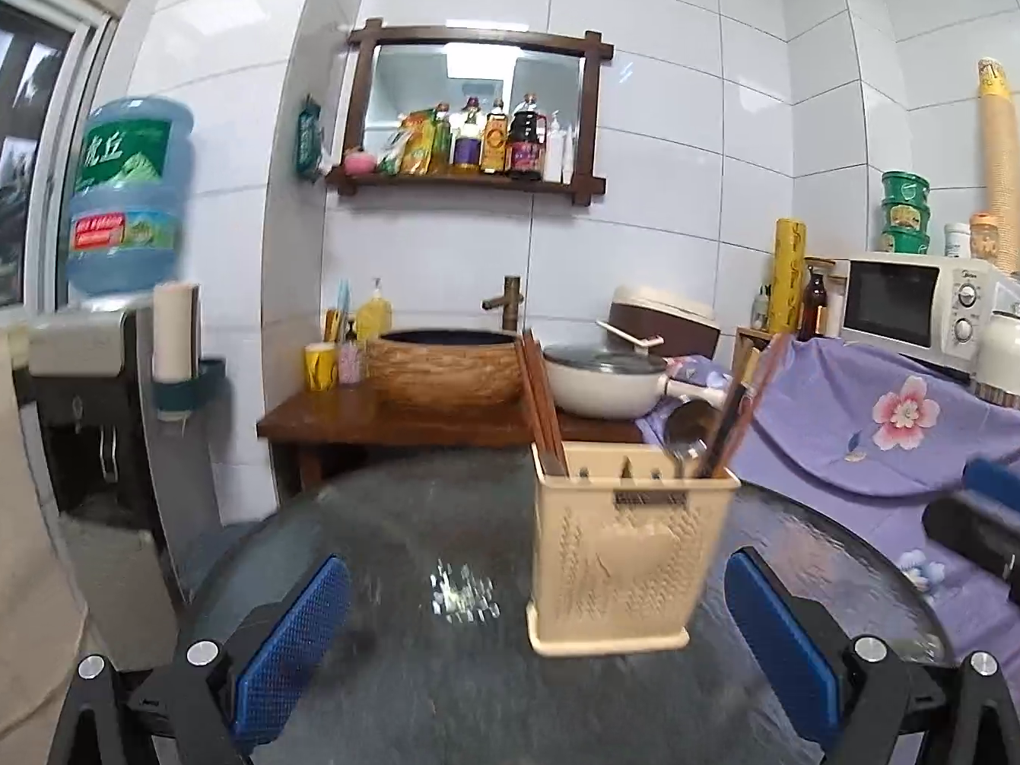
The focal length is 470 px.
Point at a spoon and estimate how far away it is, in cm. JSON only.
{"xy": [690, 424], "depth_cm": 35.1}
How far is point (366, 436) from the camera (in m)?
0.861
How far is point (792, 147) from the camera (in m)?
1.251
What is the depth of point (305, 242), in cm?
102.2
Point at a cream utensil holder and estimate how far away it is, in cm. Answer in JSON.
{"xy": [622, 547], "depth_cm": 31.2}
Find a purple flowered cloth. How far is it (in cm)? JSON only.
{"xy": [859, 431], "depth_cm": 82.0}
